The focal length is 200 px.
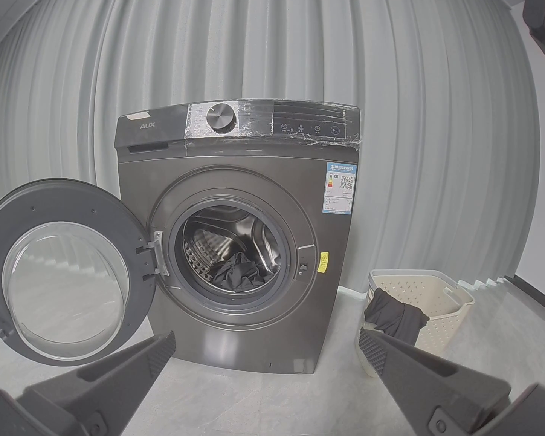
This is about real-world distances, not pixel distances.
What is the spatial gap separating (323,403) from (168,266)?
668 millimetres

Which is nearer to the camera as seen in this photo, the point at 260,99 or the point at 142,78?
the point at 260,99

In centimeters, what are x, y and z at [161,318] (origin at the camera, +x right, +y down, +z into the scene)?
(-36.5, 32.6, 53.5)

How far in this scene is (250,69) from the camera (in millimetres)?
838

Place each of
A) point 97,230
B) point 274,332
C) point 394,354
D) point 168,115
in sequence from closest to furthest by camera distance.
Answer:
point 394,354
point 97,230
point 168,115
point 274,332

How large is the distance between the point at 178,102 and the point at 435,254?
1770 mm

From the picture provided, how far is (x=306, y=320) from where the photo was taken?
50.6 cm

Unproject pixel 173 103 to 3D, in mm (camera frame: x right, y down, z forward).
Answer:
(-497, -601, 861)

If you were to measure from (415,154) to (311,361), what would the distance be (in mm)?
1102

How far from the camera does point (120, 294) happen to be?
1.029ft

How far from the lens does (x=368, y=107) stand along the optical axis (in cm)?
91.0

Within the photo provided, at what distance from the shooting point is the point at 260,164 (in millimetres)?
411

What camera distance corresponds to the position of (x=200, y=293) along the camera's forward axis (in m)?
0.52

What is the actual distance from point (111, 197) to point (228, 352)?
57.8 centimetres

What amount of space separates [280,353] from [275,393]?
0.522 ft

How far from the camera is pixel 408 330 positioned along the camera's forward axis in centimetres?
43.1

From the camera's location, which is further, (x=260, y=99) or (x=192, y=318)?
(x=192, y=318)

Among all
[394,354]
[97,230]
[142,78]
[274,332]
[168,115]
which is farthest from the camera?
[142,78]

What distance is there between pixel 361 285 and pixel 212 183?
1.07 meters

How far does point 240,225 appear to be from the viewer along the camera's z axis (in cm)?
76.6

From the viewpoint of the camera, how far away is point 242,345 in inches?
21.31

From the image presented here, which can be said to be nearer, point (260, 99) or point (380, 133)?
point (260, 99)

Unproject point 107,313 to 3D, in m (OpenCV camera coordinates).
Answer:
(-0.407, 0.229, 0.350)
